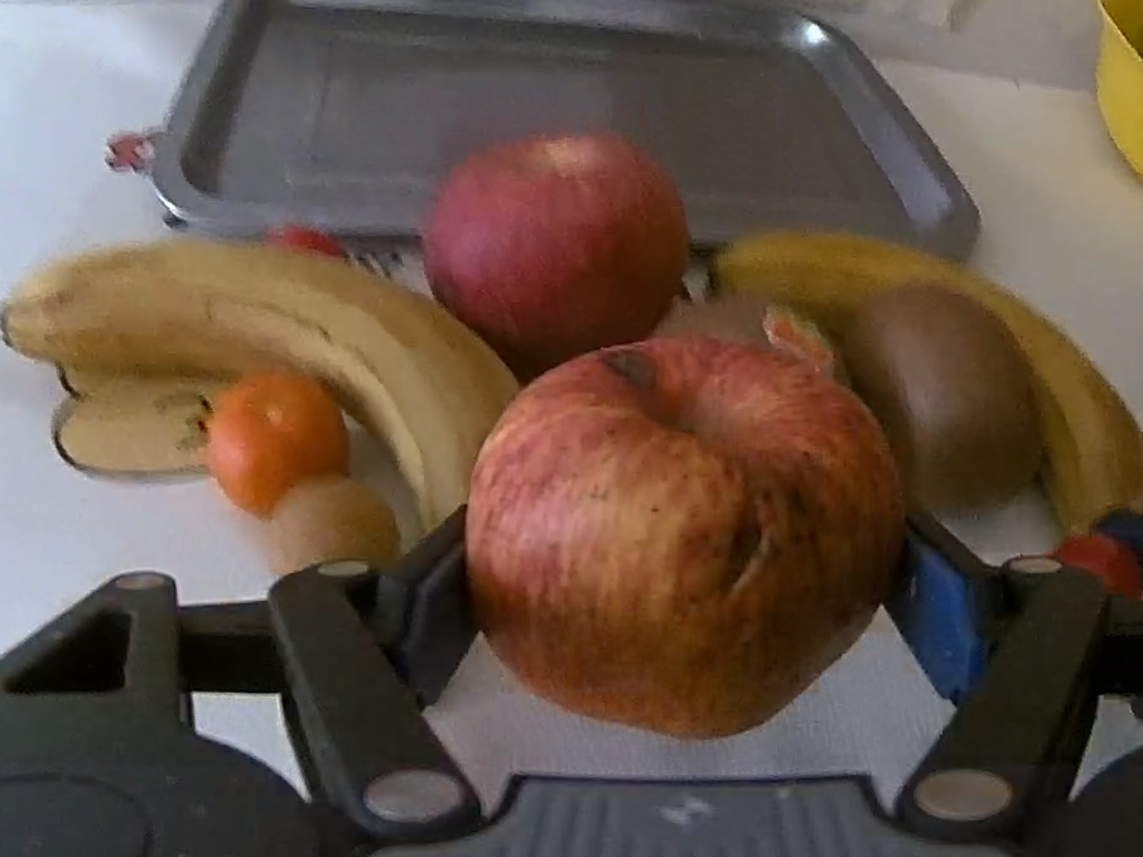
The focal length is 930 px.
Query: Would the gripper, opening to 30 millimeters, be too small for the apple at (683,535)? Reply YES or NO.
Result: YES
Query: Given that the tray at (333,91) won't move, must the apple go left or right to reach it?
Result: Left
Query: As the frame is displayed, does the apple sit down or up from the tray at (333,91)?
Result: Down
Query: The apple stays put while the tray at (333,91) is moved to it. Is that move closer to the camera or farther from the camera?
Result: Closer
